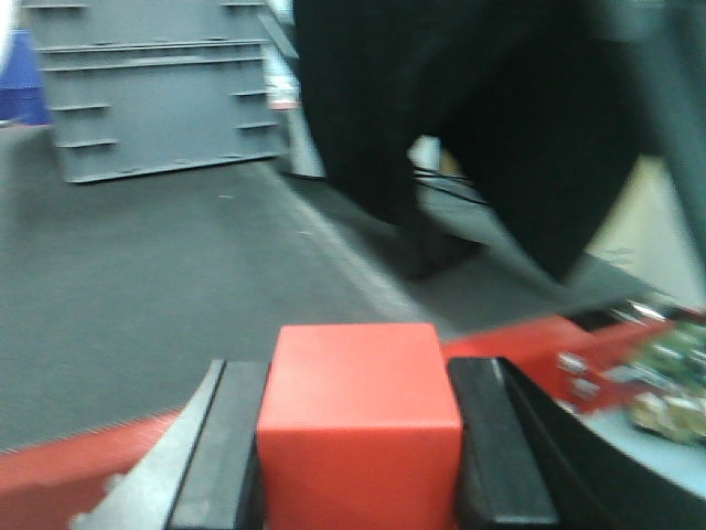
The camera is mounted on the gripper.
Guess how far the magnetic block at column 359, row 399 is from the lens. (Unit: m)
0.091
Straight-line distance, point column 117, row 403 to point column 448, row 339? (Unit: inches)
12.5
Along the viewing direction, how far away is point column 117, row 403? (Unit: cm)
47.5
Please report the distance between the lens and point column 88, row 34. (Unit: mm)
988
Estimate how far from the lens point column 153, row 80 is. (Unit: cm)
105.3
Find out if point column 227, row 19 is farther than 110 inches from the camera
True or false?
false
